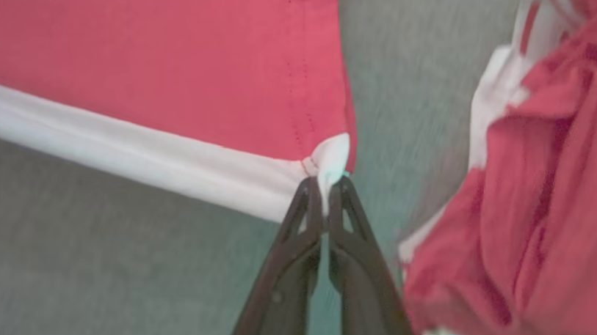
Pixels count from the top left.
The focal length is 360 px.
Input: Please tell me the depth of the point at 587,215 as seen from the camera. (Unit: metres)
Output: I'd say 0.106 metres.
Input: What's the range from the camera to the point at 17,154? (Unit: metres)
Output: Roughly 0.139 metres from the viewpoint.
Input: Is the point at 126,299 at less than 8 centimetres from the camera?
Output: no
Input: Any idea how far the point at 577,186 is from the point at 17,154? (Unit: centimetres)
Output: My estimate is 19.8 centimetres.
